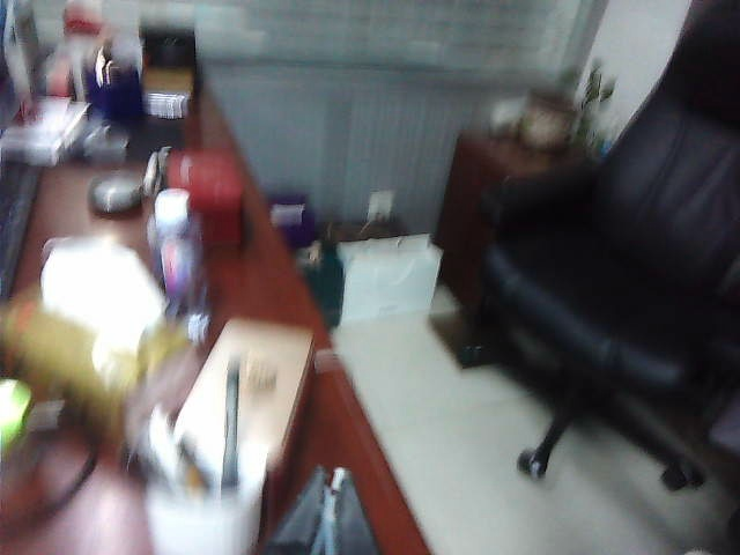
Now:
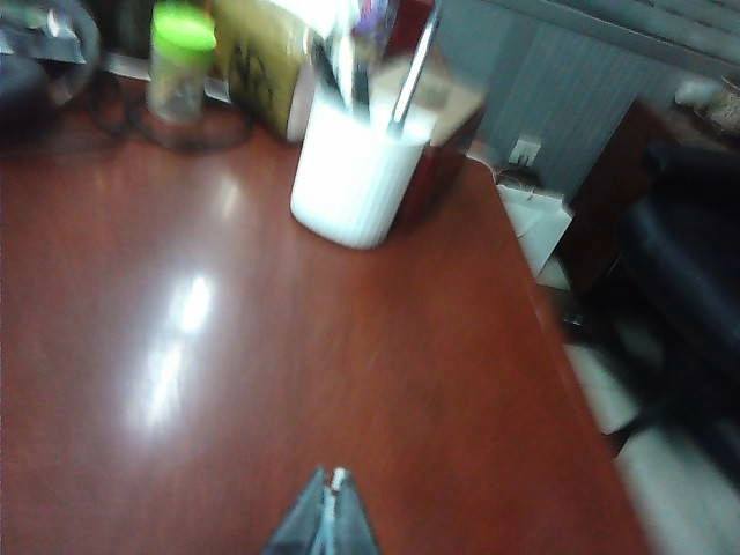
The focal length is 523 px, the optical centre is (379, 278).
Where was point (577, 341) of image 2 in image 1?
[483, 367]
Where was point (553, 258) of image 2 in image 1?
[439, 286]
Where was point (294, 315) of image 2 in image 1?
out of view
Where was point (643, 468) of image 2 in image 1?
[572, 473]
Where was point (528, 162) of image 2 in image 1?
[386, 217]
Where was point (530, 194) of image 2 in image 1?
[398, 242]
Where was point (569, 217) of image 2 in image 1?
[439, 254]
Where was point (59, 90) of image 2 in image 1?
out of view
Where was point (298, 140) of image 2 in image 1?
hidden
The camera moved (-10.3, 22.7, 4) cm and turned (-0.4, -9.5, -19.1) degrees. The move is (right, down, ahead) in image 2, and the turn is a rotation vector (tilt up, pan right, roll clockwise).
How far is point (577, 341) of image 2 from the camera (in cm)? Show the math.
Match in image 1: (483, 367)
Lens distortion: small
Without the rotation = (483, 367) rotated by (0.4, 9.5, 19.1) degrees = (539, 412)
Shift in y = 412 − 341 = 71 px
Pixels from centre = 412 − 278 = 134 px
Depth = (focal length × move down − pixels from centre × move ahead) ÷ shift = (523 × 22.7 − 134 × 4) ÷ 71 = (11872.1 − 536) ÷ 71 = 11336.1 ÷ 71 = 159.7 cm
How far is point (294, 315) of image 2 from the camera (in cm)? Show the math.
Match in image 1: out of view, so can't triangulate
Depth ≈ 34.2 cm
